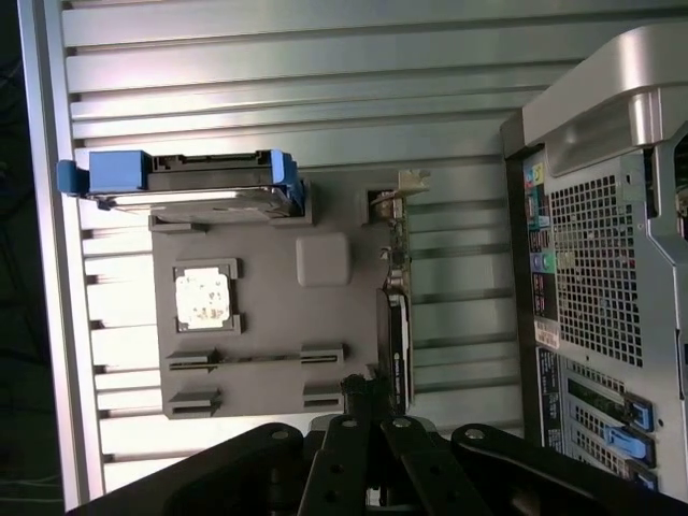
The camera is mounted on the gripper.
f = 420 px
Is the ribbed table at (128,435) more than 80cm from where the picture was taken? No.
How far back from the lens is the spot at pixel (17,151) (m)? The depth is 1.245m.
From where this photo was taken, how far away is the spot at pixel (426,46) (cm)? 36.7cm or so.
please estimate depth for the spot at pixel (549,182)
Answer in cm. The spot at pixel (549,182) sits about 31.3cm away.
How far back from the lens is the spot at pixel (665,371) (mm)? I'd say 215mm.
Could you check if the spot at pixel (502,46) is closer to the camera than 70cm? Yes.
